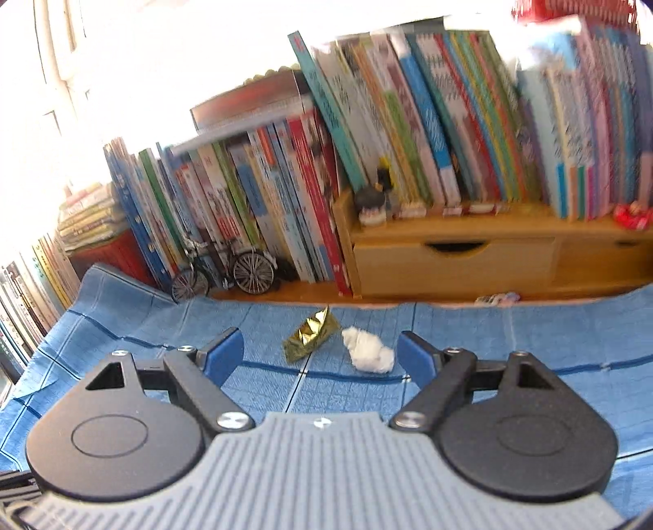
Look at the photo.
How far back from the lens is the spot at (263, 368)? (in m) ~0.320 m
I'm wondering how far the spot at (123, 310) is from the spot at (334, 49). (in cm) ~51.5 cm
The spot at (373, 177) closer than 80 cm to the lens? Yes
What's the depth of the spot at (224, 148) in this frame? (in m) ~0.371 m
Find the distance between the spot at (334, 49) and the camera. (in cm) ~28.1 cm
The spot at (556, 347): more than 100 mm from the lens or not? Yes
